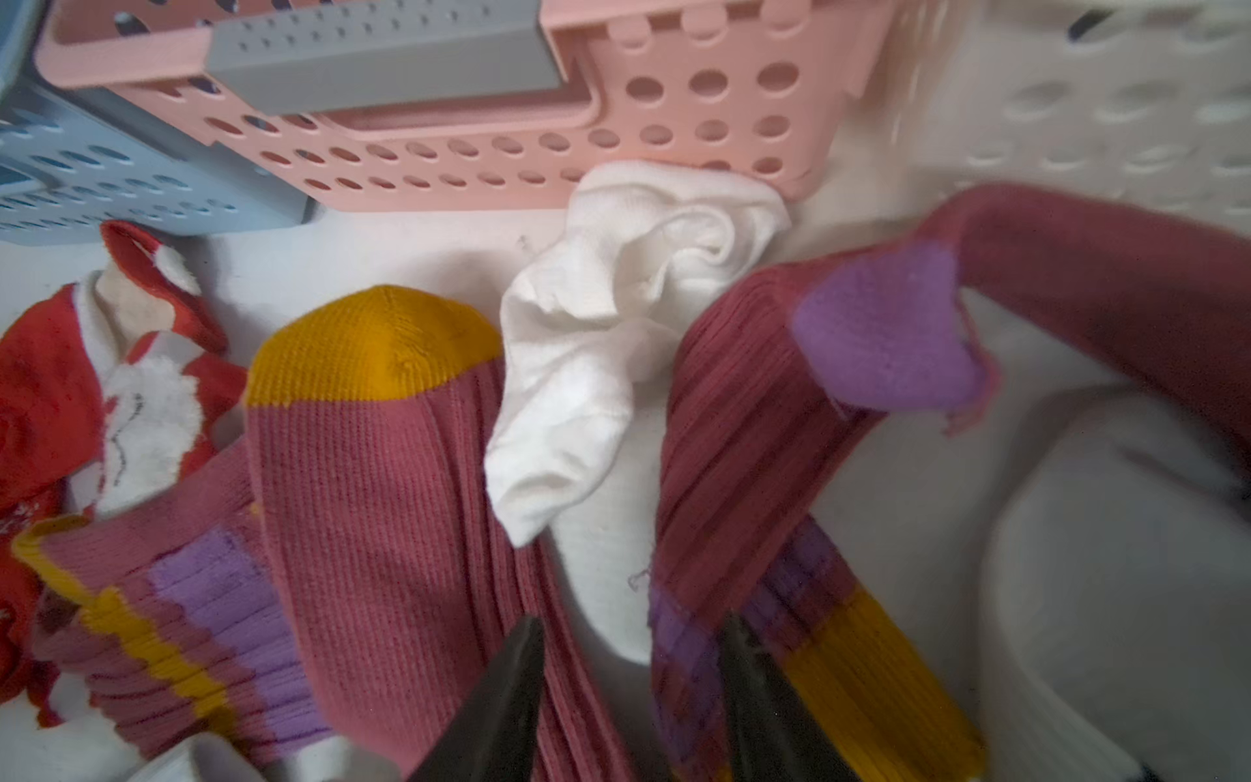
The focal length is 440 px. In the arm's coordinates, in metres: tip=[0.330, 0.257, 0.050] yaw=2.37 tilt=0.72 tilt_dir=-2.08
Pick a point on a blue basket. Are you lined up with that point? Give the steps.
Blue basket: pixel (119, 164)
Where the gripper would land if it went straight down: (639, 623)
Gap right in the image ~ -0.171 m
Gap up in the image ~ 0.128 m
Image right, in the arm's axes = (cos(yaw), sin(yaw)) = (cos(2.37), sin(2.37)) = (-0.717, 0.697)
Image up, in the arm's axes = (-sin(yaw), cos(yaw)) = (-0.697, -0.717)
Move = gap right * image right + gap up * image up = -0.171 * (-0.717, 0.697) + 0.128 * (-0.697, -0.717) = (0.033, -0.211) m
Target = tip + move = (0.330, 0.257) + (0.033, -0.211) = (0.363, 0.046) m
Distance to move = sqrt(0.033**2 + (-0.211)**2) = 0.214 m
Lined up (within 0.02 m)? 0.214 >= 0.02, so no
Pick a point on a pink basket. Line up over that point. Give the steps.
Pink basket: pixel (714, 85)
Where the gripper would land if it went straight down: (639, 623)
Gap right in the image ~ 0.023 m
Gap up in the image ~ 0.111 m
Image right, in the arm's axes = (cos(yaw), sin(yaw)) = (cos(2.37), sin(2.37)) = (-0.717, 0.697)
Image up, in the arm's axes = (-sin(yaw), cos(yaw)) = (-0.697, -0.717)
Move = gap right * image right + gap up * image up = 0.023 * (-0.717, 0.697) + 0.111 * (-0.697, -0.717) = (-0.094, -0.064) m
Target = tip + move = (0.330, 0.257) + (-0.094, -0.064) = (0.236, 0.193) m
Distance to move = sqrt((-0.094)**2 + (-0.064)**2) = 0.114 m
Lined up before the move (within 0.02 m)? 0.114 >= 0.02, so no
